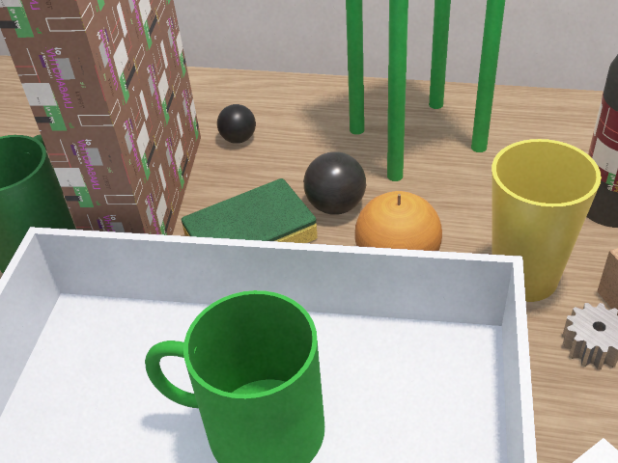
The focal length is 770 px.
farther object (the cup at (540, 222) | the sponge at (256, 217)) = sponge
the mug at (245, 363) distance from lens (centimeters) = 55.4
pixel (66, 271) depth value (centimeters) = 63.1
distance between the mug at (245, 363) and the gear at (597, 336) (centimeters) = 25.7
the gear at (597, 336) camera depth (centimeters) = 56.5
